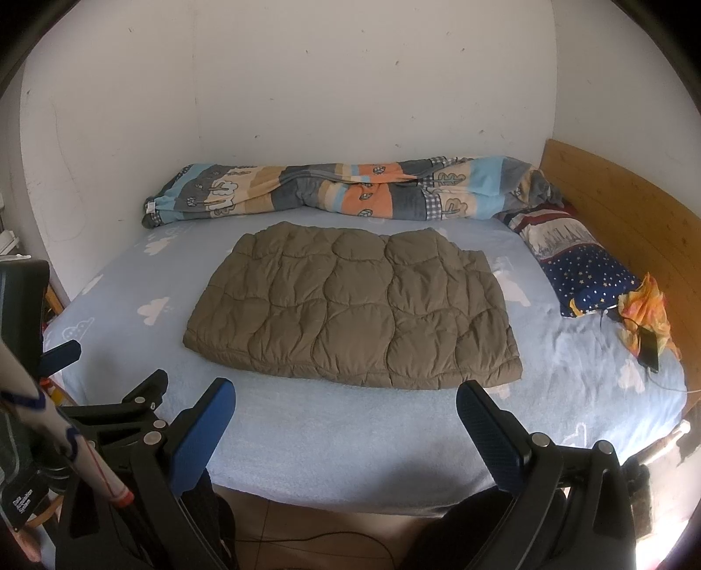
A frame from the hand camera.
(1) Please report the distance between the lens and the spot at (342,193). (in cm) Round it. Return JSON.
Solution: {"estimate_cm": 90}
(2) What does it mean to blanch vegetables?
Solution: Boil briefly, then cool in ice water
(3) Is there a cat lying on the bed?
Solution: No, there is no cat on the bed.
(4) Can you tell how far the point at (500,131) is from the camera, in cm? Round it. Return JSON.
Solution: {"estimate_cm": 104}
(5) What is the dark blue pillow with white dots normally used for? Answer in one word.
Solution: Sleeping
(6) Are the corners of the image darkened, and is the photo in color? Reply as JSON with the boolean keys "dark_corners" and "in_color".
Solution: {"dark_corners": true, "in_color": true}
